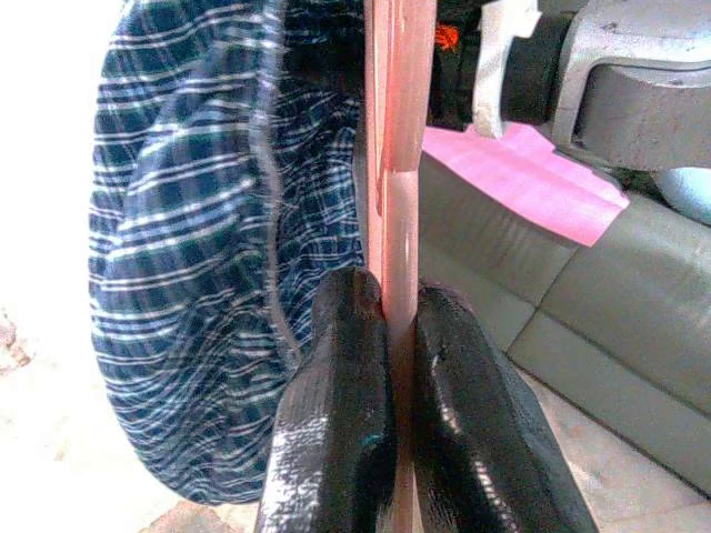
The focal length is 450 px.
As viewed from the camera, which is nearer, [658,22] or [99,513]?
[658,22]

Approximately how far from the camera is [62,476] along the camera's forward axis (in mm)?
728

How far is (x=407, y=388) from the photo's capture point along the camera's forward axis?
74 mm

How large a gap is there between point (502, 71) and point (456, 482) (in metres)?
0.164

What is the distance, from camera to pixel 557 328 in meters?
0.952

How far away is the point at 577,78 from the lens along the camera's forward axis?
0.165 meters

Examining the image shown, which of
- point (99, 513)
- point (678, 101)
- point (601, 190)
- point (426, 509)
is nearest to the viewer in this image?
point (426, 509)

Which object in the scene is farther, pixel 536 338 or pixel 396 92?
pixel 536 338

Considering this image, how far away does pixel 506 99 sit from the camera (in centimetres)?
18.0

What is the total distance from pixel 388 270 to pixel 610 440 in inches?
45.83

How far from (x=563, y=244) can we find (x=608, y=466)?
1.650 feet

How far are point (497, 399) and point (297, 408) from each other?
0.027 m

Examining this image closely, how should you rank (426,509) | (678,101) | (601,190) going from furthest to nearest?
1. (601,190)
2. (678,101)
3. (426,509)

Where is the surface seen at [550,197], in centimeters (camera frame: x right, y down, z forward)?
(36.8, -13.5, 86.0)

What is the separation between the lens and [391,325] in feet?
0.245

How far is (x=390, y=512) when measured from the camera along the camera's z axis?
2.52 inches

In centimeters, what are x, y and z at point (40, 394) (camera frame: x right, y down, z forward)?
(-58.1, 23.3, 81.6)

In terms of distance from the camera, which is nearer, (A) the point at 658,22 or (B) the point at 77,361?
(A) the point at 658,22

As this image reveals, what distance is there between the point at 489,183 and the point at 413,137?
0.861m

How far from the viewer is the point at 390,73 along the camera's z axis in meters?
0.071

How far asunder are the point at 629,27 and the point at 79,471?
35.75 inches

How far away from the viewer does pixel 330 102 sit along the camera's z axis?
0.694 feet

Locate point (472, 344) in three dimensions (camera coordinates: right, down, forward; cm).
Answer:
(1.7, 1.2, 6.7)
